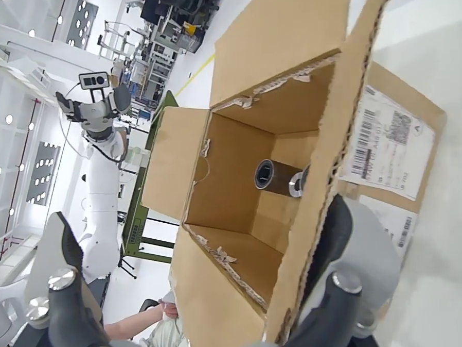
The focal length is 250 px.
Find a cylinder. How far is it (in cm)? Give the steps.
Position in the image: (280, 179)
Edges: (275, 192), (283, 163)
Span in pixels = √((283 - 275)² + (192 - 163)²) = 30 px
Real span ≈ 4.9 cm
Distance = focal length × real span / span in pixels = 250 × 4.9 / 30 = 40.8 cm
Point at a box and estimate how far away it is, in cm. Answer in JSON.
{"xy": [246, 226], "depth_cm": 52.6}
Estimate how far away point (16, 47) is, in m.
4.418
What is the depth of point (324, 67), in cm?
21.2
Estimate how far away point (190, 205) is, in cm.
47.9
